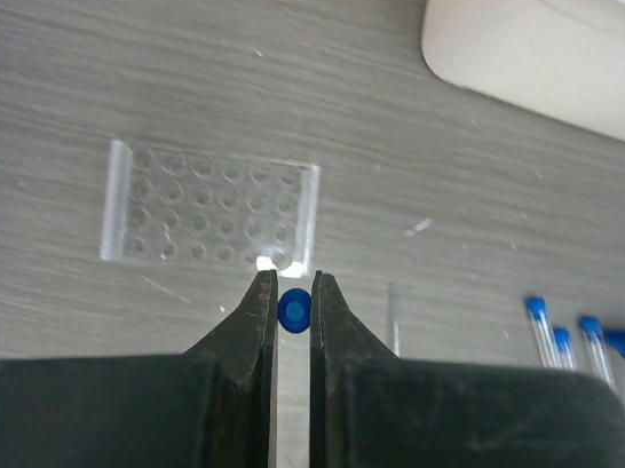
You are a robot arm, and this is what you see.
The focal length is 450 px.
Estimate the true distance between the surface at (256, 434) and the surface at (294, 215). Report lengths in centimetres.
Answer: 25.3 centimetres.
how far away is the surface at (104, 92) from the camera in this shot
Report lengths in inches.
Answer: 12.0 inches.
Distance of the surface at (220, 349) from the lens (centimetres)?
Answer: 8.5 centimetres.
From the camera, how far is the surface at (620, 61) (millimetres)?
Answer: 253 millimetres.
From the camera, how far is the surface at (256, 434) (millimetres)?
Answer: 82 millimetres.
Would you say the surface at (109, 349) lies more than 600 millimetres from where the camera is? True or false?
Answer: False.
